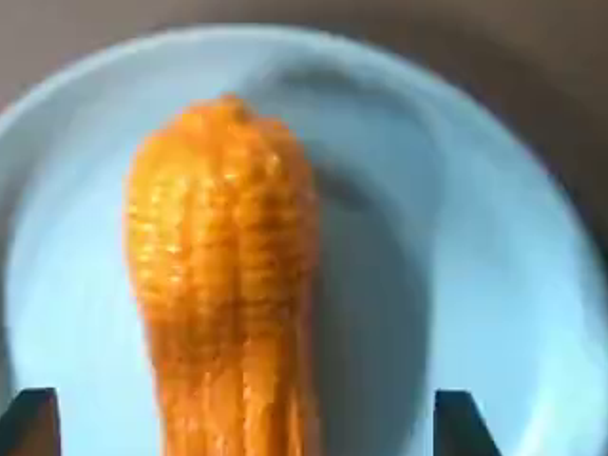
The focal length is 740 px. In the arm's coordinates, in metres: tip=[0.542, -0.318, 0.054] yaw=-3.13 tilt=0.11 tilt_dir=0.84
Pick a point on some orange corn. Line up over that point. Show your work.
Orange corn: at (228, 337)
Going straight down, the gripper lands at: (254, 390)
Error right in the picture: about -0.005 m
Error up in the picture: about 0.013 m
Picture right, in the arm's axes = (cos(yaw), sin(yaw)) = (cos(-3.13), sin(-3.13)) = (-1.000, -0.012)
Picture up, in the arm's axes = (-sin(yaw), cos(yaw)) = (0.012, -1.000)
Move = error right * picture right + error up * picture up = -0.005 * (-1.000, -0.012) + 0.013 * (0.012, -1.000) = (0.005, -0.013) m
Goal = tip + move = (0.542, -0.318) + (0.005, -0.013) = (0.547, -0.331) m
Distance to move = sqrt(0.005^2 + (-0.013)^2) = 0.014 m
Already lined up (within 0.02 m)? 0.014 < 0.02, so yes
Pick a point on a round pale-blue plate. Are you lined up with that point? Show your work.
Round pale-blue plate: at (496, 297)
Going straight down, the gripper lands at: (254, 390)
Error right in the picture: about 0.059 m
Error up in the picture: about 0.007 m
Picture right, in the arm's axes = (cos(yaw), sin(yaw)) = (cos(-3.13), sin(-3.13)) = (-1.000, -0.012)
Picture up, in the arm's axes = (-sin(yaw), cos(yaw)) = (0.012, -1.000)
Move = error right * picture right + error up * picture up = 0.059 * (-1.000, -0.012) + 0.007 * (0.012, -1.000) = (-0.059, -0.008) m
Goal = tip + move = (0.542, -0.318) + (-0.059, -0.008) = (0.483, -0.326) m
Distance to move = sqrt((-0.059)^2 + (-0.008)^2) = 0.060 m
Lined up (within 0.02 m)? 0.060 >= 0.02, so no
